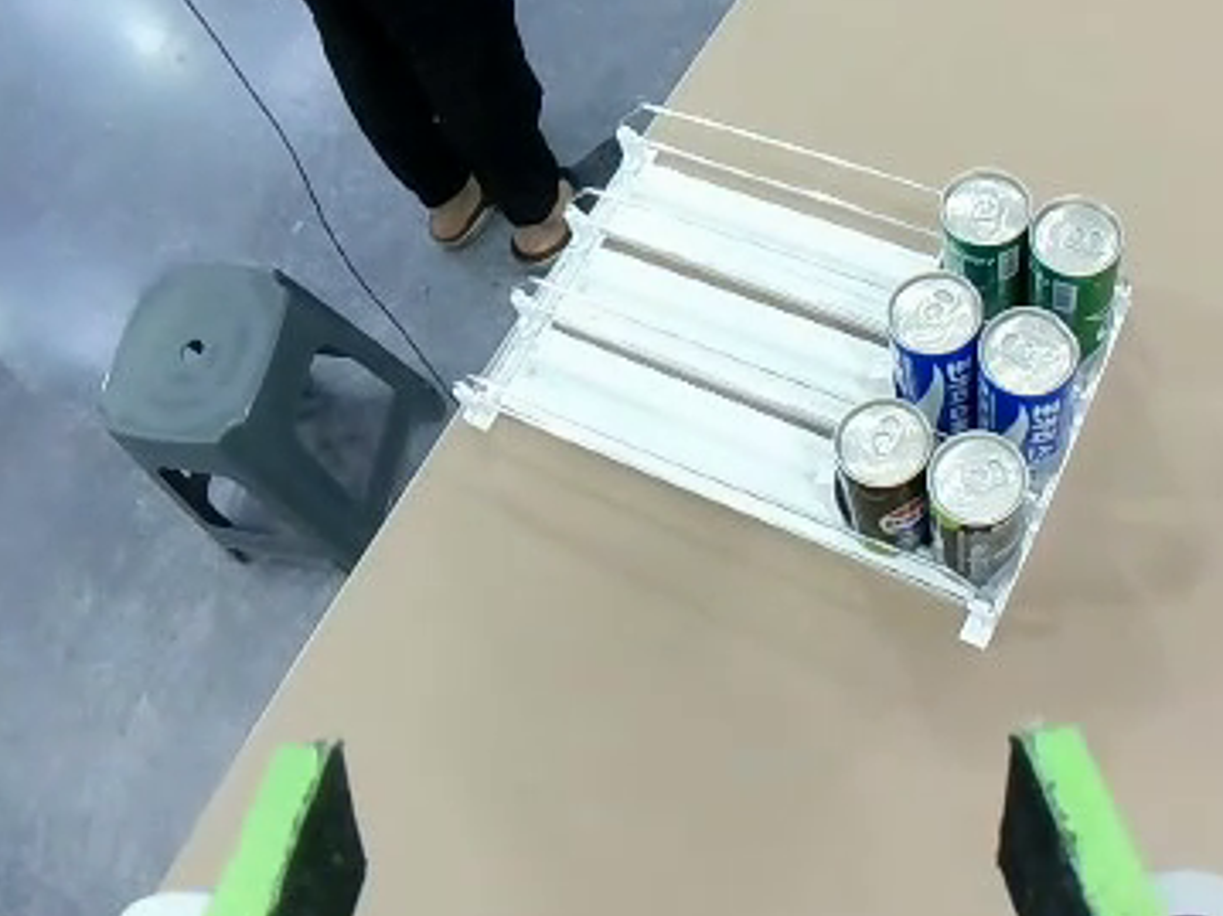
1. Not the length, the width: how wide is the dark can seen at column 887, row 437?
4.4 centimetres
